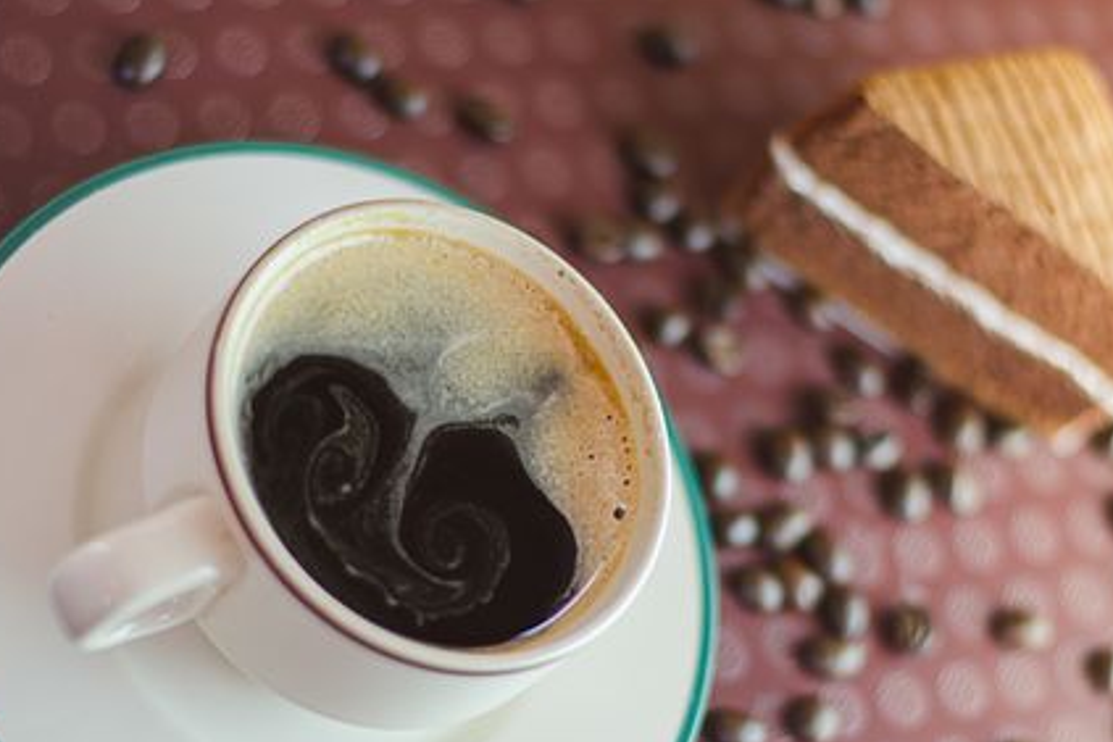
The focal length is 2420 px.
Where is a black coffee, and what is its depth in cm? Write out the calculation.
Pixel: (432, 438)
Edges: (306, 269), (559, 611)
Apparent size = sqrt((559 - 306)**2 + (611 - 269)**2) = 425 px
Real size ~ 6.4 cm
Depth = focal length * real size / apparent size = 2420 * 6.4 / 425 = 36.4 cm
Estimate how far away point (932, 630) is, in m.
0.46
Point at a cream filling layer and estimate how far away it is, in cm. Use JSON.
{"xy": [951, 282], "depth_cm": 48.8}
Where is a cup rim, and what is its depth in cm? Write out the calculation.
Pixel: (335, 606)
Edges: (240, 285), (614, 617)
Apparent size = sqrt((614 - 240)**2 + (617 - 285)**2) = 500 px
Real size ~ 6.8 cm
Depth = focal length * real size / apparent size = 2420 * 6.8 / 500 = 32.9 cm
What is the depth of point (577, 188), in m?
0.46
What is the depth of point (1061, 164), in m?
0.47
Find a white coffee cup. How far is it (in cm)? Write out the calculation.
Pixel: (267, 580)
Edges: (61, 611), (656, 401)
Apparent size = sqrt((656 - 61)**2 + (611 - 401)**2) = 631 px
Real size ~ 8.7 cm
Depth = focal length * real size / apparent size = 2420 * 8.7 / 631 = 33.4 cm
